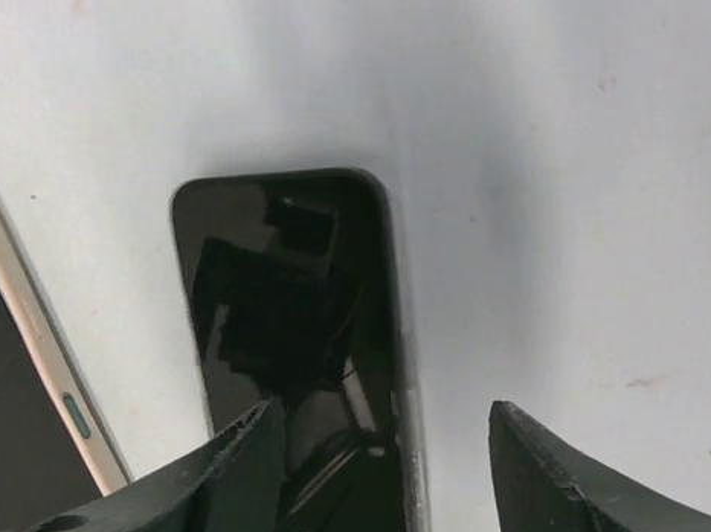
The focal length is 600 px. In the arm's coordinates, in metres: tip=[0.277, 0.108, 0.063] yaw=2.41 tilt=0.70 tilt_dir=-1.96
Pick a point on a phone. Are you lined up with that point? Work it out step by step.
Phone: pixel (20, 448)
Spot straight below the gripper: (428, 363)
Offset right in the image ≈ -0.159 m
Offset up in the image ≈ -0.042 m
Image right, in the arm's axes = (cos(yaw), sin(yaw)) = (cos(2.41), sin(2.41)) = (-0.744, 0.668)
Image up, in the arm's axes = (-sin(yaw), cos(yaw)) = (-0.668, -0.744)
Move = offset right × image right + offset up × image up = -0.159 × (-0.744, 0.668) + (-0.042) × (-0.668, -0.744) = (0.146, -0.075) m
Goal = tip + move = (0.277, 0.108) + (0.146, -0.075) = (0.423, 0.033) m
Length of the move = √(0.146² + (-0.075)²) = 0.164 m
Lined up (within 0.02 m)? 0.164 ≥ 0.02, so no
